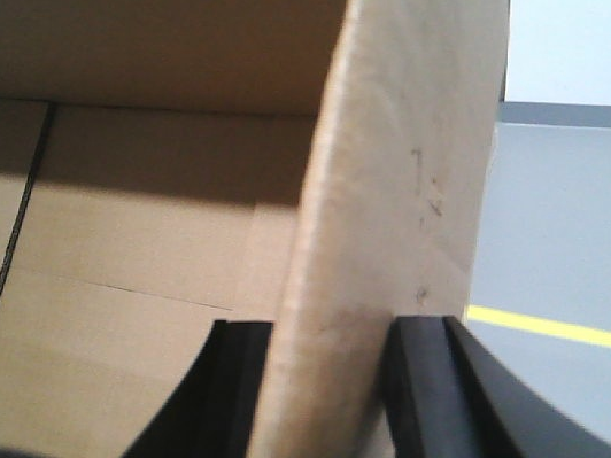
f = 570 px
Input: Please determine how far apart the surface at (579, 442) and the surface at (401, 178) are.
Output: approx. 0.061 metres
Input: Give me the direct distance from the surface at (401, 177) to the surface at (155, 371).
Output: approx. 0.282 metres
Input: Which is the more faraway one, the surface at (91, 191) or the surface at (579, 442)?
Output: the surface at (91, 191)
Input: what is distance of the surface at (155, 371) to the camera
Output: approx. 0.359 metres
Input: Please determine how far apart the surface at (286, 379) and the surface at (91, 191) are.
Output: approx. 0.361 metres
Input: How far does the camera sit from the surface at (401, 178)?
Output: approx. 0.118 metres
